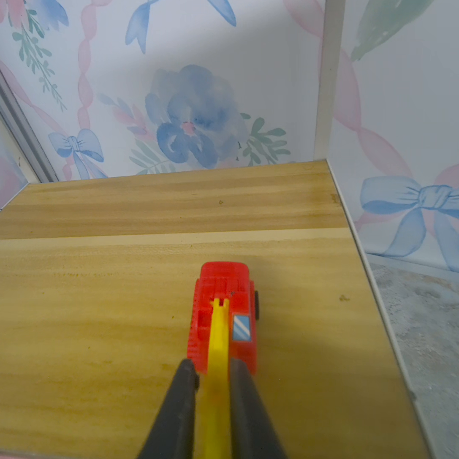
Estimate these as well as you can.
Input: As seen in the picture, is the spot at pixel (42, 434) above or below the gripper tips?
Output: below
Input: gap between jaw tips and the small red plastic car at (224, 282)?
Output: 1.5 in
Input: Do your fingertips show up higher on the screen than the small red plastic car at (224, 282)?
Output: no
